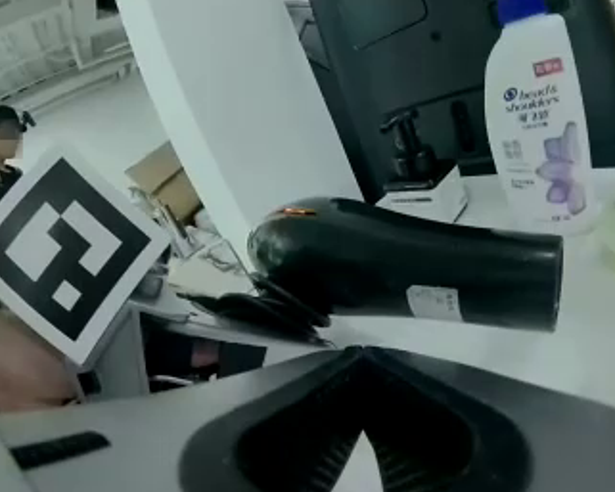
In camera coordinates, the spot at (192, 370) has a depth of 14.1cm.
The segment joining the spot at (192, 370) and the spot at (430, 20) has a length of 52.7cm.
The distance between the lens and the spot at (587, 177) is 16.2cm.
The spot at (430, 20) appears at a camera distance of 34.8cm.
Between the spot at (389, 113) and the spot at (602, 293), the more distant from the lens is the spot at (389, 113).
Looking through the camera, the spot at (456, 27) is about 32.9cm away.
